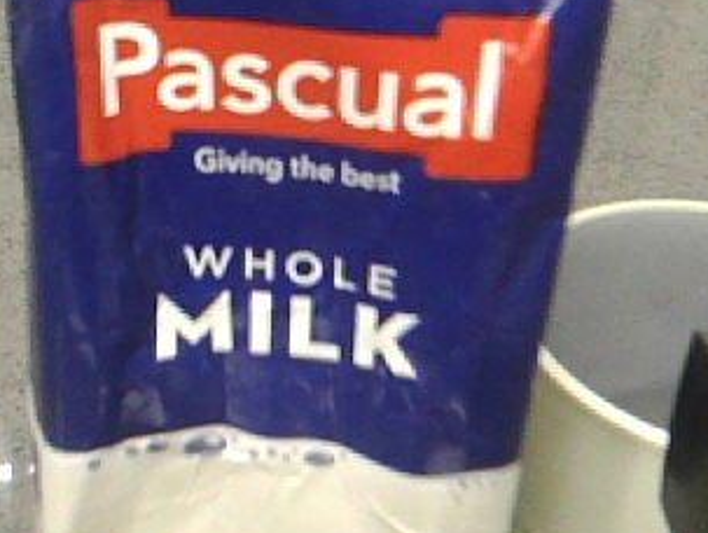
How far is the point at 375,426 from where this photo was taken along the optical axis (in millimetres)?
160

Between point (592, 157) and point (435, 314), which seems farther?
point (592, 157)

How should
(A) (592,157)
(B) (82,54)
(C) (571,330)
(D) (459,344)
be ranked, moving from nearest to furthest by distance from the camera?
(B) (82,54) → (D) (459,344) → (C) (571,330) → (A) (592,157)

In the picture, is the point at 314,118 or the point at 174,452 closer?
the point at 314,118

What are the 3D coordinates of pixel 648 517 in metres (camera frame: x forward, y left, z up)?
(0.199, -0.048, -0.041)

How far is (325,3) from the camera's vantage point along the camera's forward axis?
128mm

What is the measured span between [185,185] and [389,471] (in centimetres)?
5.2

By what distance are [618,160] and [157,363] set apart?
343mm

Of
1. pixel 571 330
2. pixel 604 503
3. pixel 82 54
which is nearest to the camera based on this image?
pixel 82 54

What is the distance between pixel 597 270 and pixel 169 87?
0.459 ft

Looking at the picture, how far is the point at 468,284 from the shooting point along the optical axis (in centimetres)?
14.8

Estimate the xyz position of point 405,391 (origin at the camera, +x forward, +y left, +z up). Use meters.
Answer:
(0.156, -0.007, -0.017)

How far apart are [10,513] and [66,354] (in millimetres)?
163

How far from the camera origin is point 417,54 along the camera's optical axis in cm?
13.1

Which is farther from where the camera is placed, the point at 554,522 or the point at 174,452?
the point at 554,522

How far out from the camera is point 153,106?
0.440 feet

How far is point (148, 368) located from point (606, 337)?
134 mm

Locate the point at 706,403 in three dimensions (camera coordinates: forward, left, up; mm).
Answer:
(102, -30, -11)

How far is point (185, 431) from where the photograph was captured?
16.0cm

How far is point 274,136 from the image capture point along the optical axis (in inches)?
5.38

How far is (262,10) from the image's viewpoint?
12.8 cm

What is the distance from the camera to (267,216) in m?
0.14

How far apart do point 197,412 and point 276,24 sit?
0.06m
